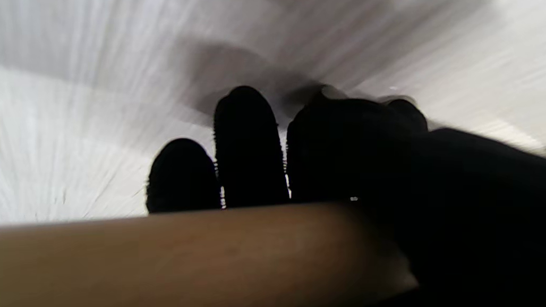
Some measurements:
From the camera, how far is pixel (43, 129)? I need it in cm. Close to 11.3 centimetres.
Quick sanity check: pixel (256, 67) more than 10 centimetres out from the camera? No
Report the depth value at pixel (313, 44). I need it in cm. Approximately 7.7 centimetres.
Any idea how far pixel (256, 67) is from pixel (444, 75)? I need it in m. The distance is about 0.060 metres.
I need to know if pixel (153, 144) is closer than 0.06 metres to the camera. No
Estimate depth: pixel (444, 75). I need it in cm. Maybe 9.1 centimetres.
